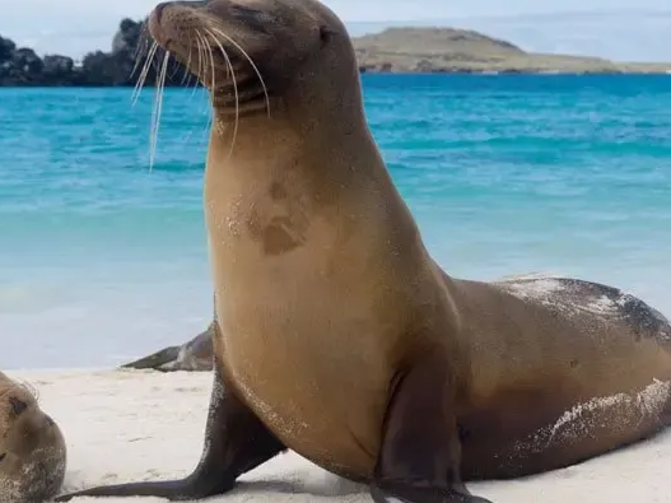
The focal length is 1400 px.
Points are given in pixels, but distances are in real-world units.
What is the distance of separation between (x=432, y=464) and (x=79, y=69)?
64760 millimetres

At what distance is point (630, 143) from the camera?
93.5 feet

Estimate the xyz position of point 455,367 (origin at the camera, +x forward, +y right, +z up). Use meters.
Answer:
(3.90, 0.32, -0.31)

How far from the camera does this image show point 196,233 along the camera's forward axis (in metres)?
13.3

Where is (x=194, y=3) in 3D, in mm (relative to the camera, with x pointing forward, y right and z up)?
(3587, -365, 645)

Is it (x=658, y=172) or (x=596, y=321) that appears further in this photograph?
(x=658, y=172)

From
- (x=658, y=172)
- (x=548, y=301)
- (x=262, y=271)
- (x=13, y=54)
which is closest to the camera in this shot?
(x=262, y=271)

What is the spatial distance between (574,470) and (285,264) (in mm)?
1204

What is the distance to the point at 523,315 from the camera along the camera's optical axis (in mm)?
4315

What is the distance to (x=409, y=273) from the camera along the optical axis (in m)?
3.78

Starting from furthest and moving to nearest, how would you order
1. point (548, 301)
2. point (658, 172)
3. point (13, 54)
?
1. point (13, 54)
2. point (658, 172)
3. point (548, 301)

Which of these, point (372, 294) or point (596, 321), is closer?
point (372, 294)

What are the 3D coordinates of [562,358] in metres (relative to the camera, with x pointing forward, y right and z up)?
(4.34, 0.68, -0.32)

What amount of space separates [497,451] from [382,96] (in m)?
55.7

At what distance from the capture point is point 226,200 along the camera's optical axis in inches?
145

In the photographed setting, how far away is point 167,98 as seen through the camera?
35108mm

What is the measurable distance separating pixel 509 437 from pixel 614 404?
1.79 feet

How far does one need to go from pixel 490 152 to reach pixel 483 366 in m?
21.7

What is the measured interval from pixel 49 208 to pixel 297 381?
11.9m

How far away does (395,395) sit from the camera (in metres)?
3.78

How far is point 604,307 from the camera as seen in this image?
471 cm

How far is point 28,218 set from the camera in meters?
14.3
